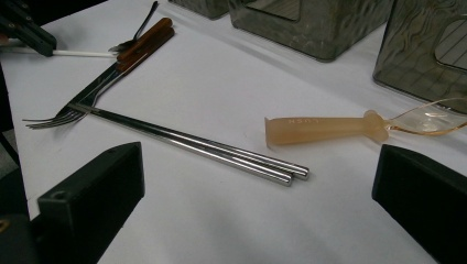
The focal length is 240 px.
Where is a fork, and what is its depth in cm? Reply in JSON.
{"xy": [160, 34], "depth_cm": 30.8}
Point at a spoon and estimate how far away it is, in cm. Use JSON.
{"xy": [433, 119], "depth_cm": 16.2}
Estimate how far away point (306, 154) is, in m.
0.163
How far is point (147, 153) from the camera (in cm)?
18.9
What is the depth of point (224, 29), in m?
0.309
